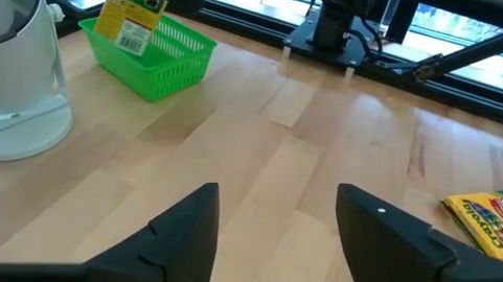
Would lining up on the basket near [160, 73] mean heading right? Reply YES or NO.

NO

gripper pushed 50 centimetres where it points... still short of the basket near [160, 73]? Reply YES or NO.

NO

